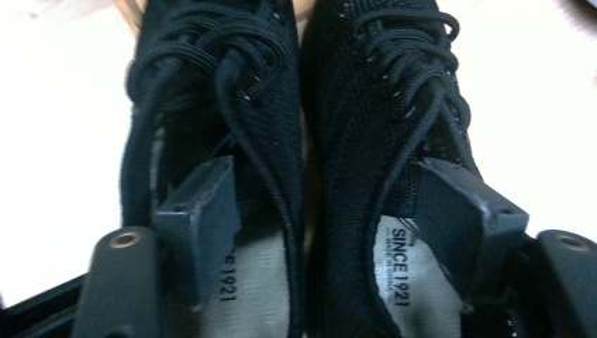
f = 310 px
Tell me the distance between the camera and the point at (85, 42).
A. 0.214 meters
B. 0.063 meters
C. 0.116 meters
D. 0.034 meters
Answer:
A. 0.214 meters
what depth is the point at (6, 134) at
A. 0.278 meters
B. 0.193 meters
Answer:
B. 0.193 meters
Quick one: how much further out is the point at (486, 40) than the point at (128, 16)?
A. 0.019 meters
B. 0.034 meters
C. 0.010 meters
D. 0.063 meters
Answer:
B. 0.034 meters
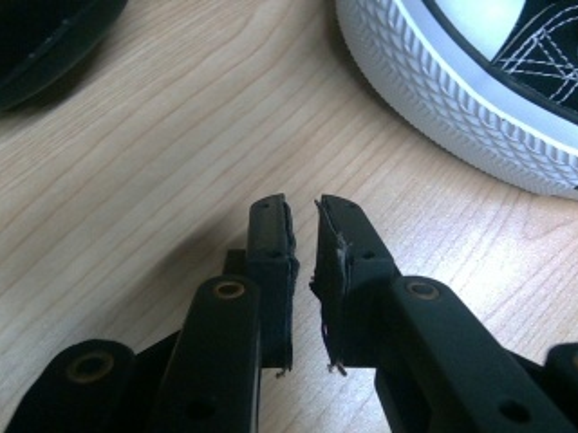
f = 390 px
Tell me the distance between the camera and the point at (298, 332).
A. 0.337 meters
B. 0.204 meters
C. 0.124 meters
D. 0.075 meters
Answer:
C. 0.124 meters
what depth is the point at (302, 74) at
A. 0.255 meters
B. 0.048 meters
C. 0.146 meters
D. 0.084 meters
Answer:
C. 0.146 meters
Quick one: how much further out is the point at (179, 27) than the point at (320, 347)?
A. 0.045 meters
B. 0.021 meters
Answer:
B. 0.021 meters
